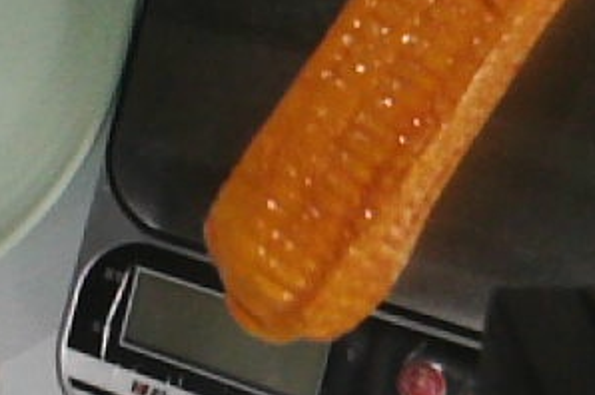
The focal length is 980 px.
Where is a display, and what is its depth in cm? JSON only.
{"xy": [220, 334], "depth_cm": 25.3}
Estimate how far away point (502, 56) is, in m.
0.192
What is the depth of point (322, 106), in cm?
19.7
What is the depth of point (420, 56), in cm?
19.2
